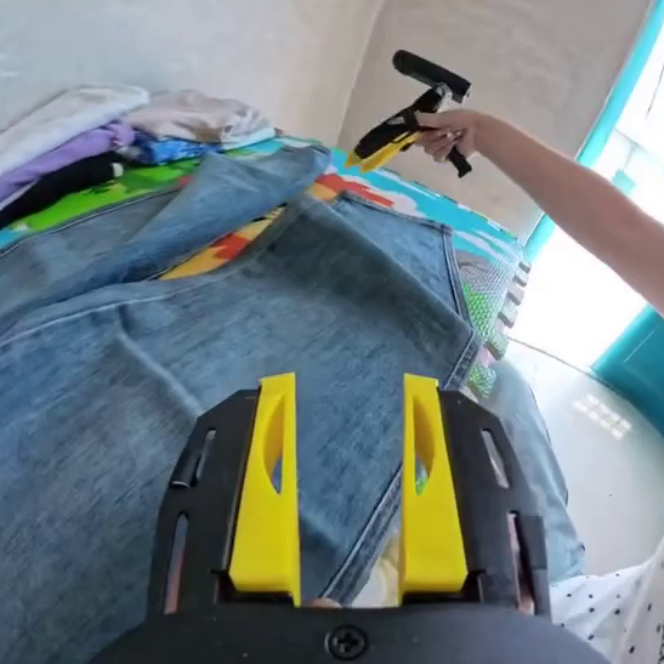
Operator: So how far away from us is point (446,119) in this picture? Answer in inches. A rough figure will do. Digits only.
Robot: 17
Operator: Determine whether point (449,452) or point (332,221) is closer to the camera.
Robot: point (449,452)
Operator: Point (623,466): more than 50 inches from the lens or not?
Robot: yes
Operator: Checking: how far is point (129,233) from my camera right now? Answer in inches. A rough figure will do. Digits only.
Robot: 18
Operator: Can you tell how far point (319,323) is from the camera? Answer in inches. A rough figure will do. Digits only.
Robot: 15
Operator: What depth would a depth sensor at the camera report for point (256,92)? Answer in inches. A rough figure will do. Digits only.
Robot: 45
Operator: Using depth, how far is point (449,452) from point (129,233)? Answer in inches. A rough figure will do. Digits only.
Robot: 20
